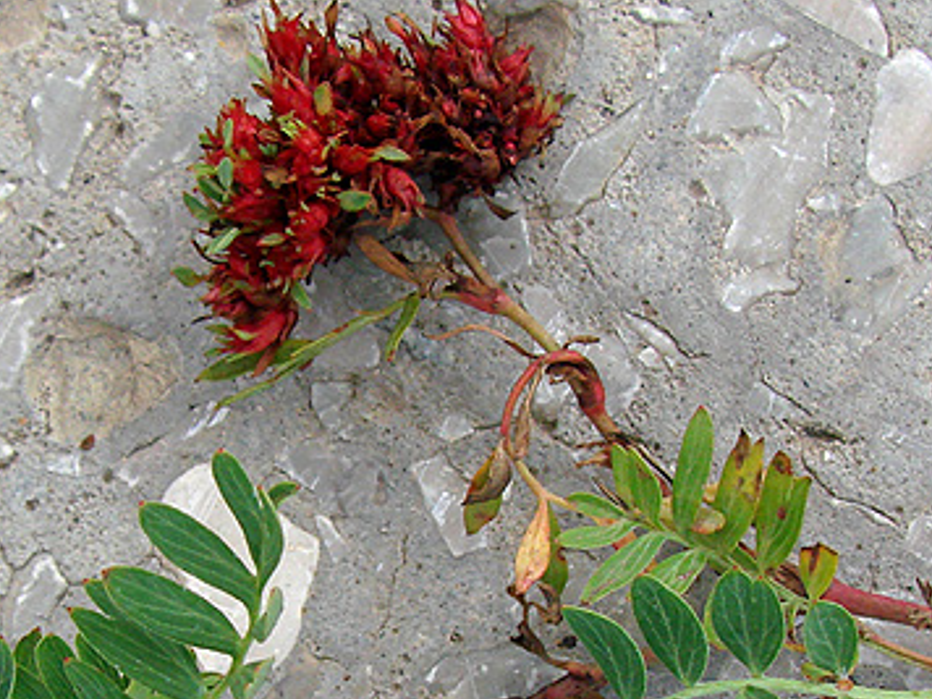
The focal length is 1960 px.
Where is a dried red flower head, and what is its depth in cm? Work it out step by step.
Position in the image: (352, 155)
Opposite edges: (202, 291), (501, 40)
Apparent size = √((501 − 202)² + (291 − 40)²) = 390 px
Physical size ≈ 3.9 cm
Depth = focal length × physical size / apparent size = 1960 × 3.9 / 390 = 19.6 cm
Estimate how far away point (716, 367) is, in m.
0.215
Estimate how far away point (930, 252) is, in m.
0.215
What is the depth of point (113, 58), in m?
0.215
